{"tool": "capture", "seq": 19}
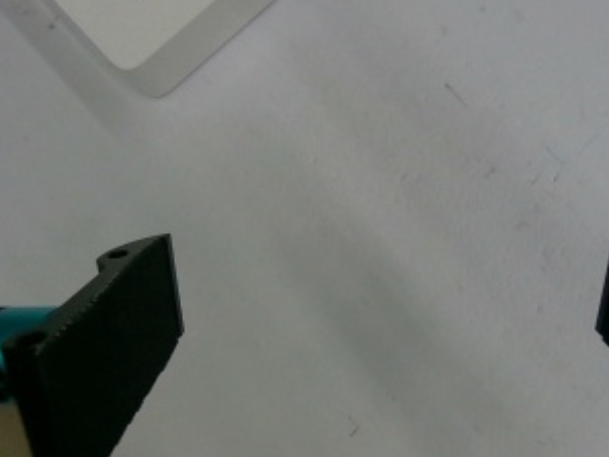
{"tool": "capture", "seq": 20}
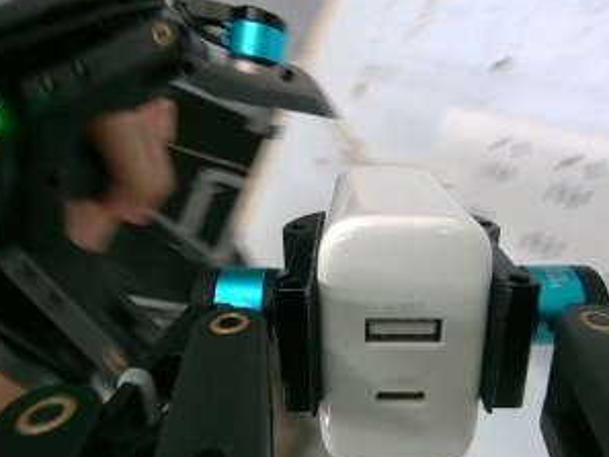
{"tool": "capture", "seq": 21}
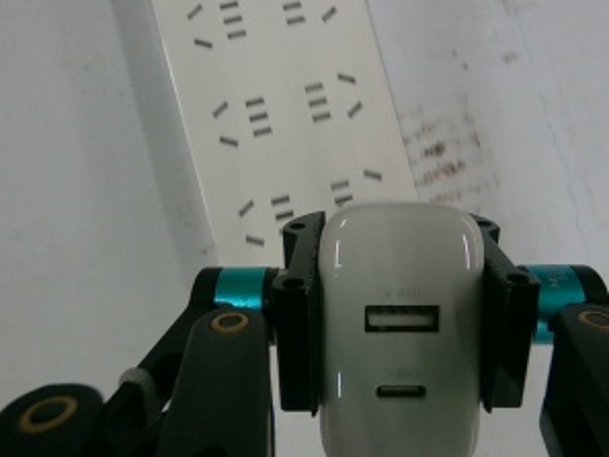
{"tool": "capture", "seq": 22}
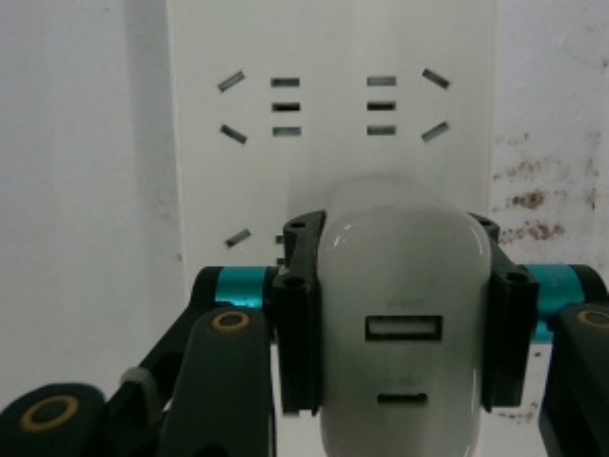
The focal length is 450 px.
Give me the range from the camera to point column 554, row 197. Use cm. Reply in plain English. In this image, the depth of point column 554, row 197 is roughly 14.2 cm.
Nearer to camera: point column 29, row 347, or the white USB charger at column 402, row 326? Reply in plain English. Between point column 29, row 347 and the white USB charger at column 402, row 326, the one more in the foreground is the white USB charger at column 402, row 326.
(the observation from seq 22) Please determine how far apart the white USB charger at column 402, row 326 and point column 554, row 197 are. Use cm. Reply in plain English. The real-world distance between the white USB charger at column 402, row 326 and point column 554, row 197 is approximately 9.7 cm.
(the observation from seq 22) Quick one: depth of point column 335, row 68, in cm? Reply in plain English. Point column 335, row 68 is at a depth of 11.5 cm.
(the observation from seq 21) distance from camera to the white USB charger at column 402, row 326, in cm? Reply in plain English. The estimated depth of the white USB charger at column 402, row 326 from the camera is 8.0 cm.
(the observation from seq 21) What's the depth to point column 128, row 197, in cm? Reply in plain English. Point column 128, row 197 sits 21.4 cm from the camera.
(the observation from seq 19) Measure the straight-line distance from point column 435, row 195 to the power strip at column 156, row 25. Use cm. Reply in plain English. The distance from point column 435, row 195 to the power strip at column 156, row 25 is 13.8 cm.
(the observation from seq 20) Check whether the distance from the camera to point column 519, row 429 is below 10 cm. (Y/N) N
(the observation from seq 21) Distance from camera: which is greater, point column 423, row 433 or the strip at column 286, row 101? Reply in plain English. Of point column 423, row 433 and the strip at column 286, row 101, the more remote from the camera is the strip at column 286, row 101.
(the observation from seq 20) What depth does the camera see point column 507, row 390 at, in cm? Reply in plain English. Seen from the camera, point column 507, row 390 lies at a depth of 7.8 cm.
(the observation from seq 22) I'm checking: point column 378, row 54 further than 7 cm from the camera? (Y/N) Y
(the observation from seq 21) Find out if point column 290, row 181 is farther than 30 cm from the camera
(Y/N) N
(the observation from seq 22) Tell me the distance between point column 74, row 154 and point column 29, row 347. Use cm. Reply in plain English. The Euclidean distance from point column 74, row 154 to point column 29, row 347 measures 7.2 cm.
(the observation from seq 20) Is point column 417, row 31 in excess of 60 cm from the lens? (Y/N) N
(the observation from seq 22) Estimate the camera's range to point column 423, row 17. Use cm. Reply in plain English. The distance from the camera to point column 423, row 17 is 11.1 cm.
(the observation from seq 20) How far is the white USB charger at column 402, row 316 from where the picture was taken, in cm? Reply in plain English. The white USB charger at column 402, row 316 sits 7.8 cm from the camera.
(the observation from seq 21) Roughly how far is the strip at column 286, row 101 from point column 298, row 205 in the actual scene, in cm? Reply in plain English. The direct distance between the strip at column 286, row 101 and point column 298, row 205 works out to 4.4 cm.
